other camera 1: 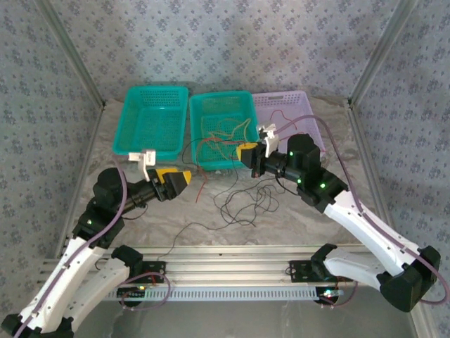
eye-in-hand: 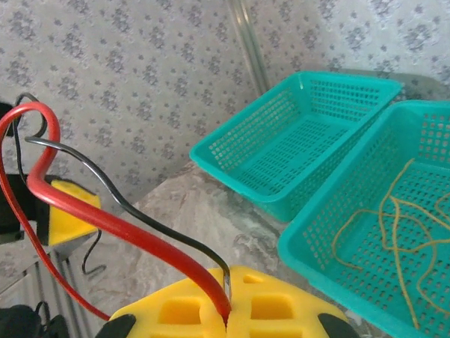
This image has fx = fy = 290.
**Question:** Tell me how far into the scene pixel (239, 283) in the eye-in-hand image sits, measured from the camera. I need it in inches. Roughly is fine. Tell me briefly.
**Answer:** 3 in from the camera.

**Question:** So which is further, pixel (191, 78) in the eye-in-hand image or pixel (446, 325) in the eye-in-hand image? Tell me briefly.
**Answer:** It would be pixel (191, 78) in the eye-in-hand image.

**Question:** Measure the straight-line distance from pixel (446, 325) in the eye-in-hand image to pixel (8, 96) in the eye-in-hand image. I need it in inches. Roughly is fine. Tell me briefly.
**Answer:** Roughly 30 in in a straight line.

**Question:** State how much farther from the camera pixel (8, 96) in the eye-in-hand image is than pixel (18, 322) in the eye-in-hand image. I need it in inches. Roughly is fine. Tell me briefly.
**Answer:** Roughly 7 in.

